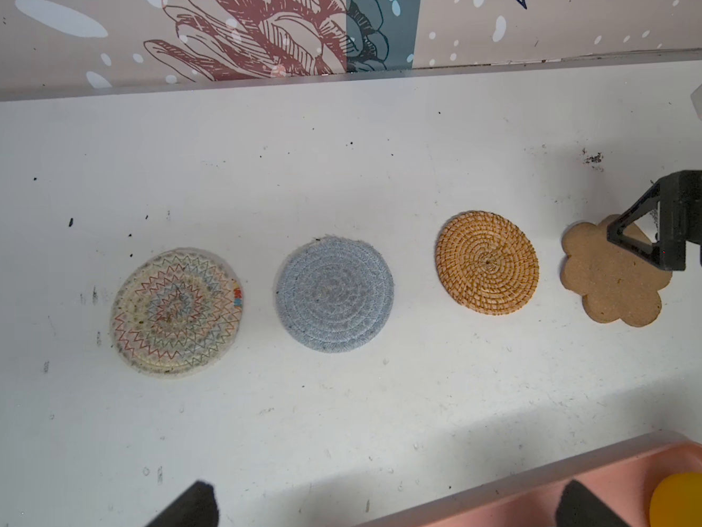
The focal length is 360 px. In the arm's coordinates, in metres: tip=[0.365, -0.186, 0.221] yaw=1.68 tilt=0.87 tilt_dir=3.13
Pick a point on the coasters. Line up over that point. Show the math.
Coasters: pixel (334, 295)
Where the gripper would land: (347, 468)
Error right in the picture: about -0.017 m
Error up in the picture: about 0.136 m
Picture right, in the arm's axes = (cos(yaw), sin(yaw)) = (cos(1.68), sin(1.68)) = (-0.109, 0.994)
Picture up, in the arm's axes = (-sin(yaw), cos(yaw)) = (-0.994, -0.109)
Move = error right * picture right + error up * picture up = -0.017 * (-0.109, 0.994) + 0.136 * (-0.994, -0.109) = (-0.133, -0.032) m
Goal = tip + move = (0.365, -0.186) + (-0.133, -0.032) = (0.232, -0.218) m
Distance to move = sqrt((-0.133)^2 + (-0.032)^2) = 0.137 m
Lined up before the move (within 0.02 m)? 0.137 >= 0.02, so no
